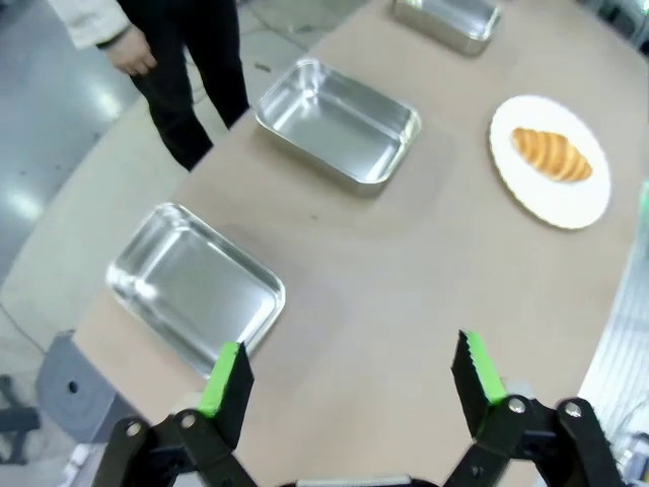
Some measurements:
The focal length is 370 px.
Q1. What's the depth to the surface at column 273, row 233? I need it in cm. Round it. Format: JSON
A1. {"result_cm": 44}

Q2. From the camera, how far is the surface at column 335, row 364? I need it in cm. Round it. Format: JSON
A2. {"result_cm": 40}

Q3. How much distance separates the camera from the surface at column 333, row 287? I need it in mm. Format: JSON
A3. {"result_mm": 422}

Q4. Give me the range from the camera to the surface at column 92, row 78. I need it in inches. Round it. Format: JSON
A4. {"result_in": 64}

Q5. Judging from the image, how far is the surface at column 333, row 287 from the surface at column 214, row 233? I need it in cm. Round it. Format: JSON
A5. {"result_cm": 15}

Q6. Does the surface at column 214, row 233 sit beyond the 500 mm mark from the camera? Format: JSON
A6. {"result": false}

